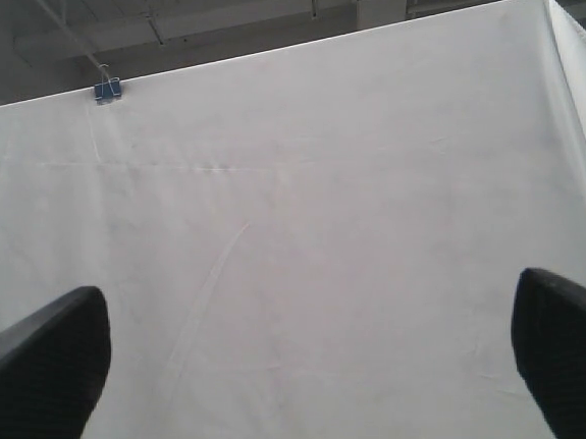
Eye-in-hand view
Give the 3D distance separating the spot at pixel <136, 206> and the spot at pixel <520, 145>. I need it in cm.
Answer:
67.0 cm
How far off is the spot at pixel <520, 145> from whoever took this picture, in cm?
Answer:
It's 84.1 cm away.
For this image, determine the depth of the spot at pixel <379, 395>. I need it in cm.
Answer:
About 74.7 cm.
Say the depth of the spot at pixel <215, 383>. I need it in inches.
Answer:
It's roughly 30.9 in from the lens.
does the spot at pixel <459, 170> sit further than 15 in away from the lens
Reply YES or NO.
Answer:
YES.
